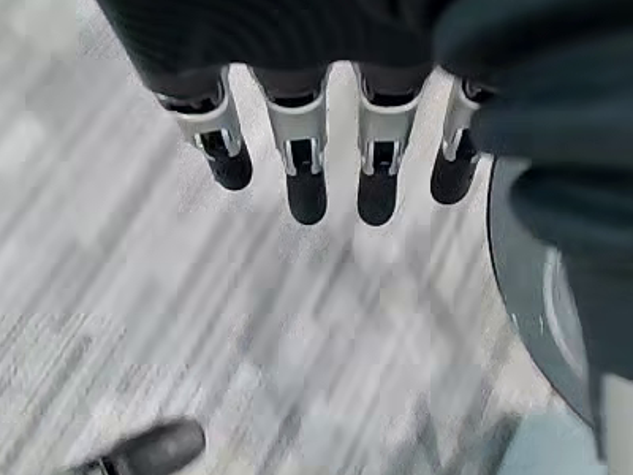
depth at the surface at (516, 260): 36.0cm
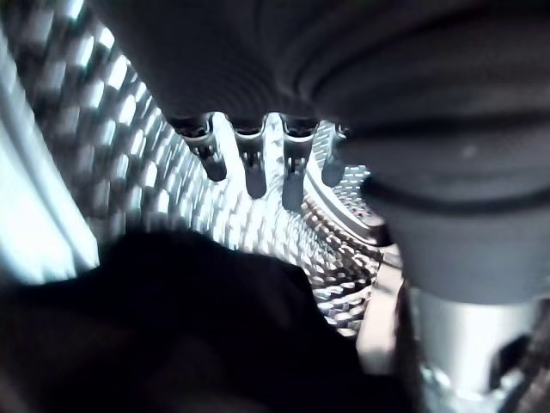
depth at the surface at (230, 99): 8.5cm
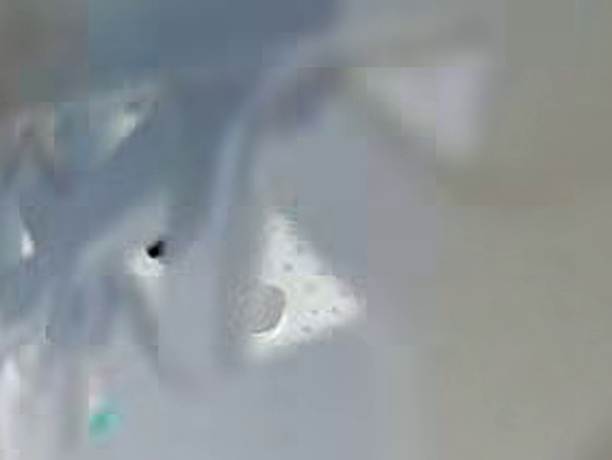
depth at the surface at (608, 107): 6.7cm
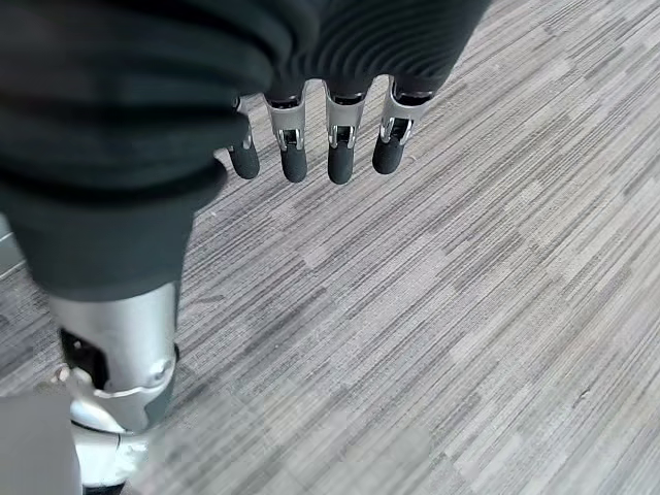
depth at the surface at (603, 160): 77.3cm
